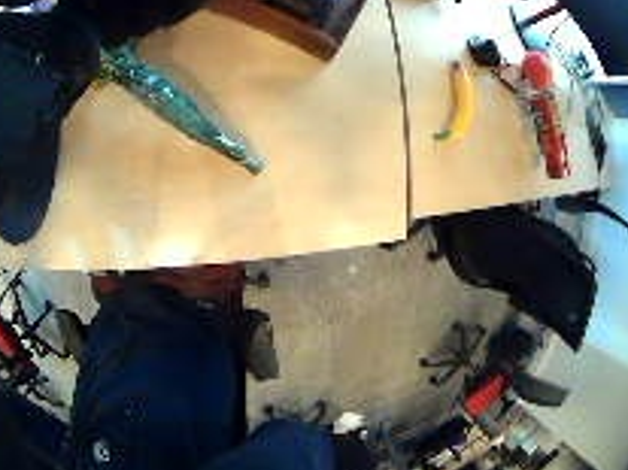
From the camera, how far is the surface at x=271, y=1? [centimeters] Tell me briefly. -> The range from the camera to the surface at x=271, y=1 is 20.9 cm.
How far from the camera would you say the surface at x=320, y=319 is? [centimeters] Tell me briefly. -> The surface at x=320, y=319 lies at roughly 135.2 cm from the camera.
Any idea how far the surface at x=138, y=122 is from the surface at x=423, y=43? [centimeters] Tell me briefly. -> A string stretched from the surface at x=138, y=122 to the surface at x=423, y=43 would measure 52.0 cm.
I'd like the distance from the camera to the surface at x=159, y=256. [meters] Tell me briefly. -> From where the picture was taken, the surface at x=159, y=256 is about 0.301 m away.
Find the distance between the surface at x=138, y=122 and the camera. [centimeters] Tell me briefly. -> In camera coordinates, the surface at x=138, y=122 has a depth of 24.8 cm.
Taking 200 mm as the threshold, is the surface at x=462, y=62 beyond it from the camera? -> Yes.
